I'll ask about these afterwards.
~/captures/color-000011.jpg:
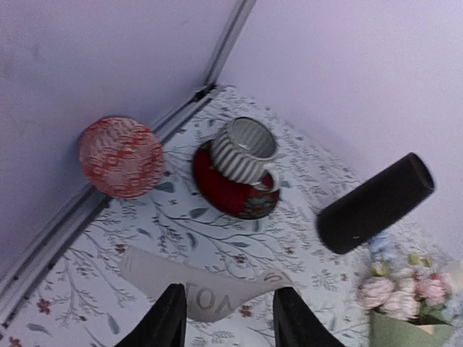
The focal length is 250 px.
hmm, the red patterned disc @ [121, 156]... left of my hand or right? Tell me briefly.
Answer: In this image, the red patterned disc @ [121, 156] sits on the gripper's left.
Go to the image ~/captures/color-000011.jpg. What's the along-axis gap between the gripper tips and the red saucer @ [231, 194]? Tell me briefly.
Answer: The axial distance from the jaws to the red saucer @ [231, 194] is 0.267 m.
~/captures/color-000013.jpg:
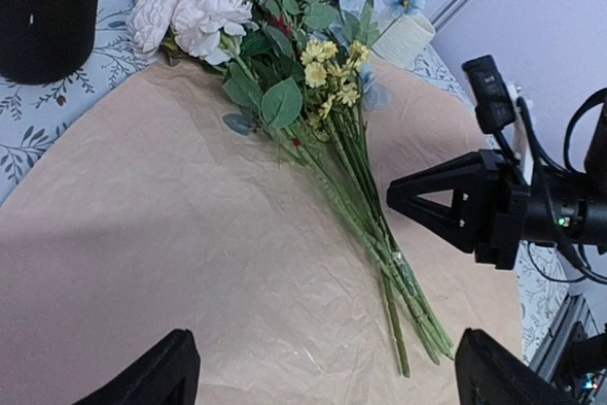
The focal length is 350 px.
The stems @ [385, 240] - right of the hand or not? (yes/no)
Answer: Yes.
